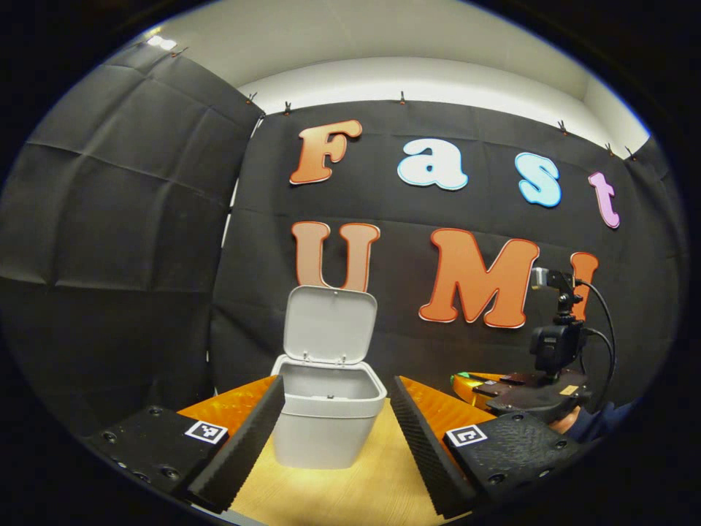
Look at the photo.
Measure the width of the lid from the image. Use a full sentence.
Measured across, the lid comes to 21.4 centimetres.
Estimate depth: the white desktop bin. Use a full sentence.
From the lens, the white desktop bin is about 54.9 centimetres away.
What's the spatial distance between the white desktop bin at pixel 334,388 and the lid at pixel 330,313? Use a full sentence.
Going straight from the white desktop bin at pixel 334,388 to the lid at pixel 330,313 covers 24.4 centimetres.
